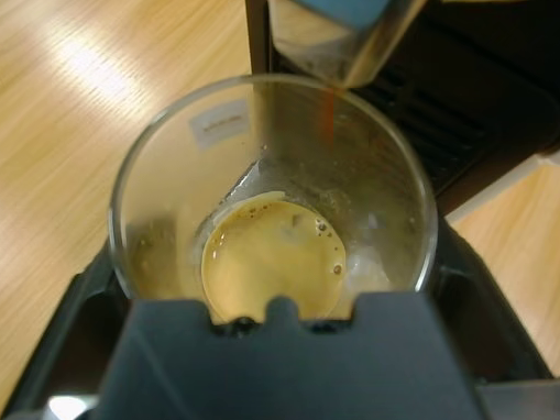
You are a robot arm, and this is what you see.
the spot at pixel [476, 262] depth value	8.0 centimetres
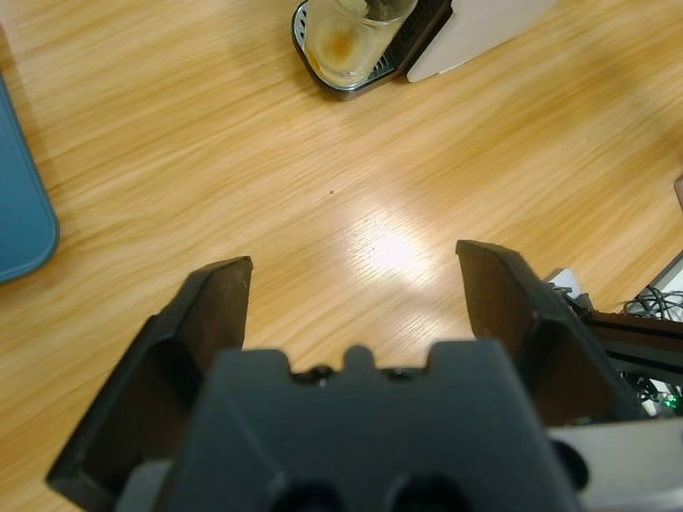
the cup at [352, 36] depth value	22.1 centimetres
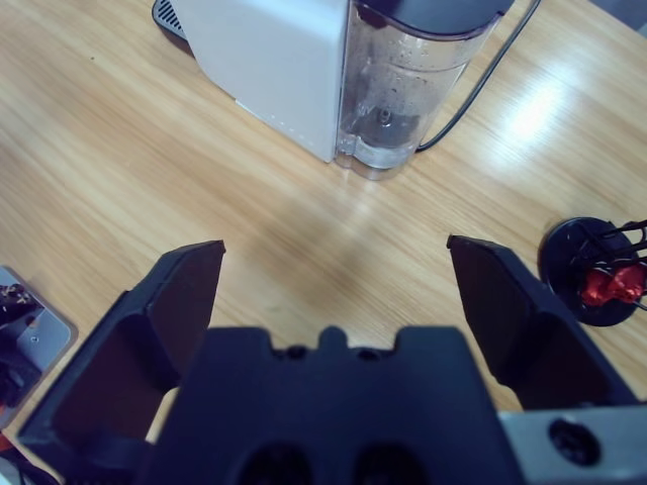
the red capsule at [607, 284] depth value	25.3 centimetres
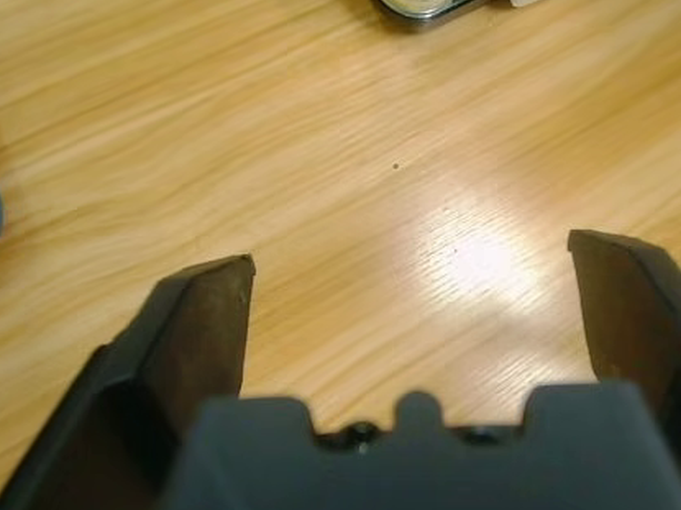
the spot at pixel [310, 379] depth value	30.6 centimetres
